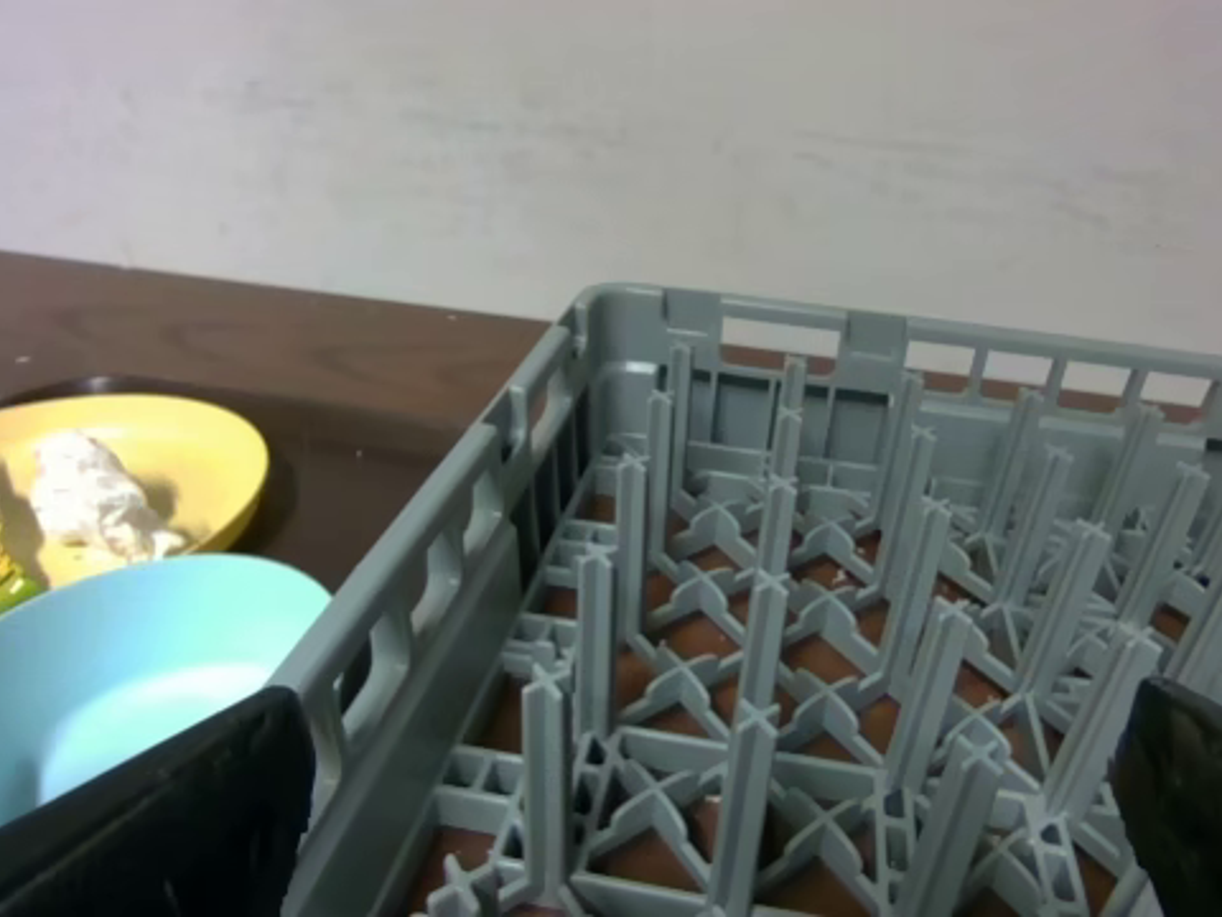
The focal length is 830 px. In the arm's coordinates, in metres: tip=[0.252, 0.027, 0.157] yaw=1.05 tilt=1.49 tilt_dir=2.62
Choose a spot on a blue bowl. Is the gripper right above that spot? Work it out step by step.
Blue bowl: pixel (156, 640)
Where the gripper would land: below the picture
Offset right in the picture ≈ -0.188 m
Offset up in the picture ≈ 0.156 m
Picture right, in the arm's axes = (cos(yaw), sin(yaw)) = (cos(1.05), sin(1.05)) = (0.498, 0.867)
Picture up, in the arm's axes = (-sin(yaw), cos(yaw)) = (-0.867, 0.498)
Move = offset right × picture right + offset up × picture up = -0.188 × (0.498, 0.867) + 0.156 × (-0.867, 0.498) = (-0.229, -0.085) m
New position = tip + move = (0.252, 0.027) + (-0.229, -0.085) = (0.023, -0.058) m
Distance to move = √((-0.229)² + (-0.085)²) = 0.244 m
Lined up (within 0.02 m)? 0.244 ≥ 0.02, so no
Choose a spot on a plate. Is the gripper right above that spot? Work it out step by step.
Plate: pixel (189, 447)
Where the gripper would land: below the picture
Offset right in the picture ≈ -0.257 m
Offset up in the picture ≈ 0.303 m
Picture right, in the arm's axes = (cos(yaw), sin(yaw)) = (cos(1.05), sin(1.05)) = (0.498, 0.867)
Picture up, in the arm's axes = (-sin(yaw), cos(yaw)) = (-0.867, 0.498)
Move = offset right × picture right + offset up × picture up = -0.257 × (0.498, 0.867) + 0.303 × (-0.867, 0.498) = (-0.391, -0.072) m
New position = tip + move = (0.252, 0.027) + (-0.391, -0.072) = (-0.139, -0.045) m
Distance to move = √((-0.391)² + (-0.072)²) = 0.398 m
Lined up (within 0.02 m)? 0.398 ≥ 0.02, so no
